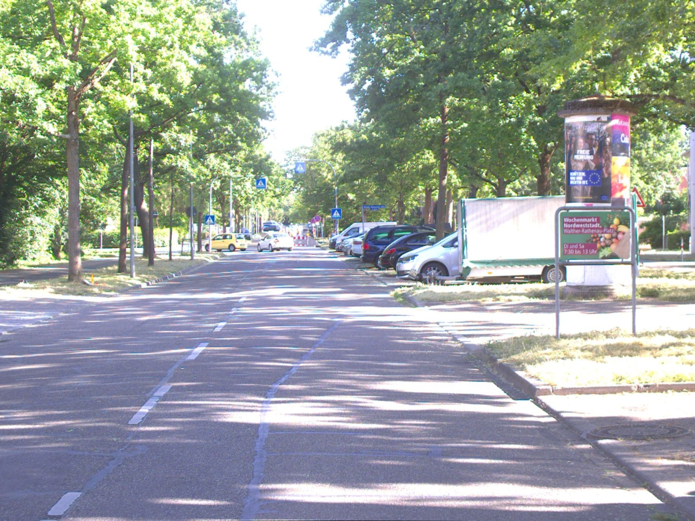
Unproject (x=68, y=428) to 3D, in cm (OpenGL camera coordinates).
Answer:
(-222, -133, -1183)

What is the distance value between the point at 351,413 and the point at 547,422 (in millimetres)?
1662

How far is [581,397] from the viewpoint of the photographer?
14060mm

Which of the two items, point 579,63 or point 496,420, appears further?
point 579,63

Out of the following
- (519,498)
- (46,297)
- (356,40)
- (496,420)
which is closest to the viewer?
(519,498)

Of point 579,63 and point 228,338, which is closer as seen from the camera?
point 228,338

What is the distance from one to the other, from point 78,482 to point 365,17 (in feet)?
129

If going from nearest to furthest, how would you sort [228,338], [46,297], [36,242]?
[228,338] < [46,297] < [36,242]

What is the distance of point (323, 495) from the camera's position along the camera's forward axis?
8.93m

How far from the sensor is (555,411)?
13275mm

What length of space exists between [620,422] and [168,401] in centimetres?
405

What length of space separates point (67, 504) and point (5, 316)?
68.2ft

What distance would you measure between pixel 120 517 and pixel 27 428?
4.03 meters

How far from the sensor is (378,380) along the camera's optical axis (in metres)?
15.5

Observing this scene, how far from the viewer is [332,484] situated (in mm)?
9254

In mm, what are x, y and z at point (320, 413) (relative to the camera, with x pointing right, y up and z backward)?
(-229, -1294, -12684)

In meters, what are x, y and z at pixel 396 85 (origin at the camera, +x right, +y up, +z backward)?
(1.72, 6.12, -52.35)

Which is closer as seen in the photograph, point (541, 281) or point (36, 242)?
point (541, 281)

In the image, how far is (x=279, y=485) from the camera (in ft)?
30.2

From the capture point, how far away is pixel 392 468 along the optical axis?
9.90 metres

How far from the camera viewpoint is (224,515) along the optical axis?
27.3 ft

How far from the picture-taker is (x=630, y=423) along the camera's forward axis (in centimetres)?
1239

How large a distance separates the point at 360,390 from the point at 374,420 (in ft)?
7.17
